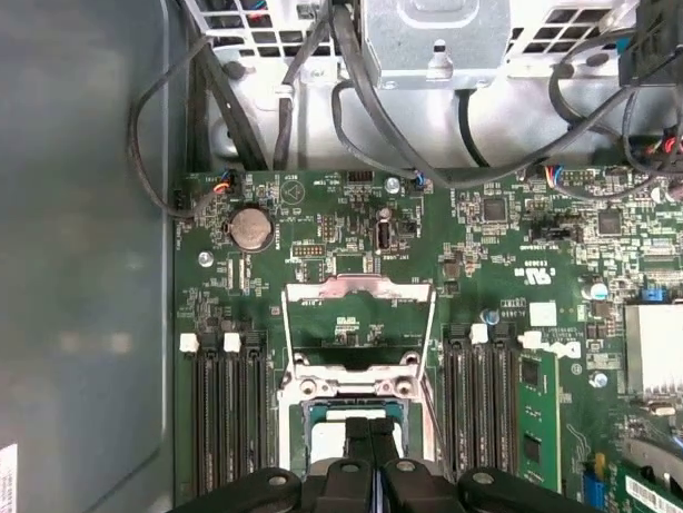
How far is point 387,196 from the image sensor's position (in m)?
0.224

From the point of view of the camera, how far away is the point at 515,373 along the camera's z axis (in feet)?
0.691

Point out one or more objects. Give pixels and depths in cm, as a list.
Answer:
- cpu cover [355, 283]: 21.5 cm

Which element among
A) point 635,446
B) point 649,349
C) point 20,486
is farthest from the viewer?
point 649,349

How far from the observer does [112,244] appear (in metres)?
0.170

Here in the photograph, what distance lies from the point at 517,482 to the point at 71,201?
15.4 centimetres

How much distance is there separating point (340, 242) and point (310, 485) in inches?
5.19

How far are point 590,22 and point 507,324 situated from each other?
14.8 cm

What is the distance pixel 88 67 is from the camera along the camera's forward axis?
15.5cm

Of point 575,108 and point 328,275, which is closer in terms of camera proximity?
point 328,275

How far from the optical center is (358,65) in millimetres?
155

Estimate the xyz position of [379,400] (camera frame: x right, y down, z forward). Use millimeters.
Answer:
(19, 70, 213)

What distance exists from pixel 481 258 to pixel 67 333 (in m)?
0.179

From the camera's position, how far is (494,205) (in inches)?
8.77

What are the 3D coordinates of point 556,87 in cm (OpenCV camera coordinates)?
(10.5, -8.2, 21.4)

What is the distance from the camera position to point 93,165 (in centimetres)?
15.8

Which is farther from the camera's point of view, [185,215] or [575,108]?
[575,108]

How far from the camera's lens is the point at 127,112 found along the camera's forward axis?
7.20 inches
